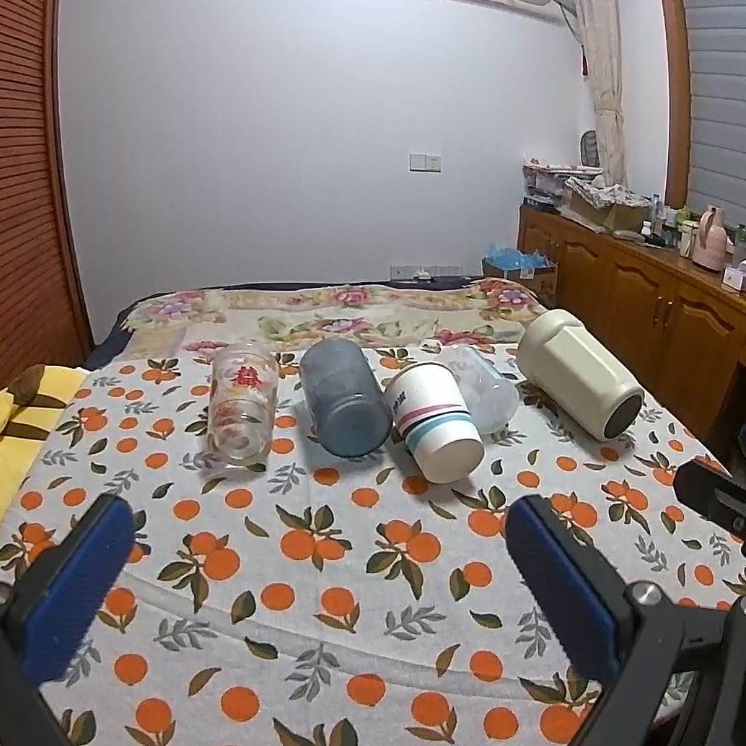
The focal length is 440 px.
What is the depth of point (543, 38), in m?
1.74
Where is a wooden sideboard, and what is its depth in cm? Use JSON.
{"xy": [651, 296], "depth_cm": 134.2}
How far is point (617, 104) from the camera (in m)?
1.59
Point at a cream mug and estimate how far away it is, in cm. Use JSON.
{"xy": [579, 374], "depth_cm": 37.7}
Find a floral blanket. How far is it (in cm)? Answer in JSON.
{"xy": [341, 314], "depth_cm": 136.7}
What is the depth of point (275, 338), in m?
1.21
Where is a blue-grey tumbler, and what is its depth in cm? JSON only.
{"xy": [345, 406], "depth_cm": 34.6}
